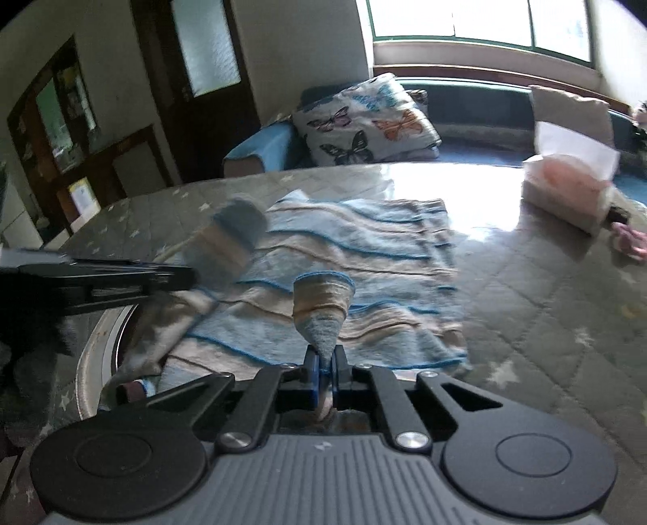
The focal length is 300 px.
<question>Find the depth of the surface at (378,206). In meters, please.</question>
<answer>Approximately 0.354 m</answer>
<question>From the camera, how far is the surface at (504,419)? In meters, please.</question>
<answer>Approximately 0.056 m</answer>
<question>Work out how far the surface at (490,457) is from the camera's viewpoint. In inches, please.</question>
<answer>Approximately 1.8 in</answer>
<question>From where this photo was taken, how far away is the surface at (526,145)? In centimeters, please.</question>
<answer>Approximately 133.1 cm</answer>
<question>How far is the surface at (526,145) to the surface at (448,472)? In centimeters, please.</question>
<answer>Approximately 192.5 cm</answer>
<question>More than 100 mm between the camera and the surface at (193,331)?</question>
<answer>Yes</answer>
